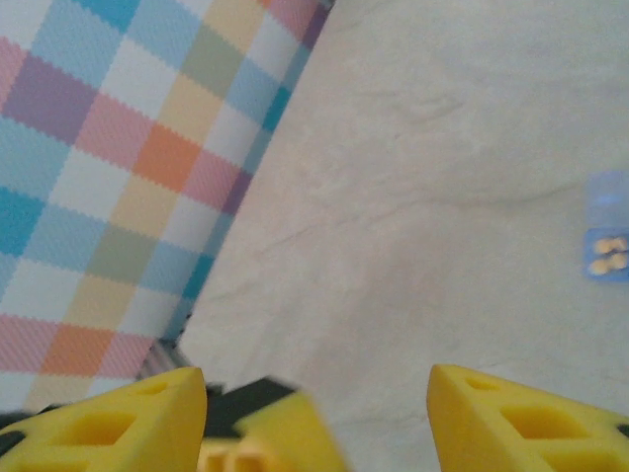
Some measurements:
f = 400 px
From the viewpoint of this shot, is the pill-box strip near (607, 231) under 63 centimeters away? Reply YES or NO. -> YES
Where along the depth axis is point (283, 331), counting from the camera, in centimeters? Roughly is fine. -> ~51 centimeters
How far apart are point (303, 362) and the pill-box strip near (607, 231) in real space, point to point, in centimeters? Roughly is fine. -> ~33 centimeters
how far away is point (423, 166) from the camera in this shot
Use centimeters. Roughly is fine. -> ~45 centimeters
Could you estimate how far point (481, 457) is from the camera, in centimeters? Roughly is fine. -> ~6 centimeters
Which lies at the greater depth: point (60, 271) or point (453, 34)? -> Point (60, 271)
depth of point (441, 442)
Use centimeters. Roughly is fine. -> ~9 centimeters
